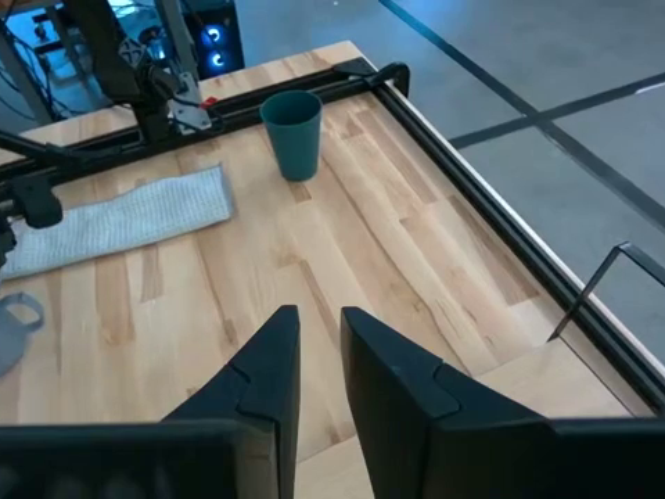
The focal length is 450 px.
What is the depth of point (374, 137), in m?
0.70
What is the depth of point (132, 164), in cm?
72.8
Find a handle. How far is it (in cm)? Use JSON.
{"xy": [20, 298], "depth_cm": 50.8}
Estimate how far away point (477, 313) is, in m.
0.49
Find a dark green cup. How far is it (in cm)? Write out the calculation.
Position in the image: (291, 110)
Opposite edges: (291, 90), (291, 180)
Span in the image = 180 - 90 = 90 px
Physical span ≈ 12.3 cm
Depth = focal length × physical span / span in the image = 450 × 12.3 / 90 = 61.5 cm
